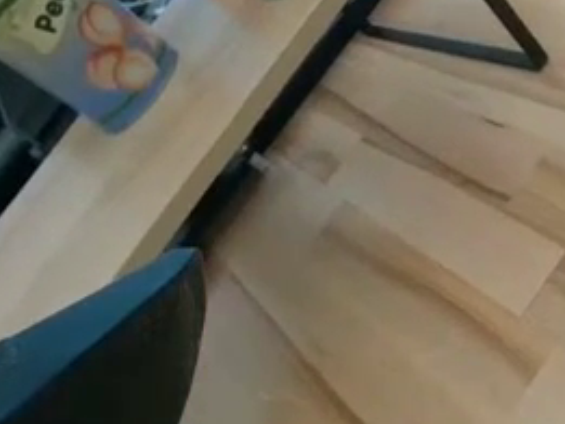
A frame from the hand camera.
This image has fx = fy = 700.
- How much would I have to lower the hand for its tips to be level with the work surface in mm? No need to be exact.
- The tool tip's height over the work surface is 212 mm.
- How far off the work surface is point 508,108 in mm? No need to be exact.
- Relative to the work surface, the height of point 508,108 is 0 mm.
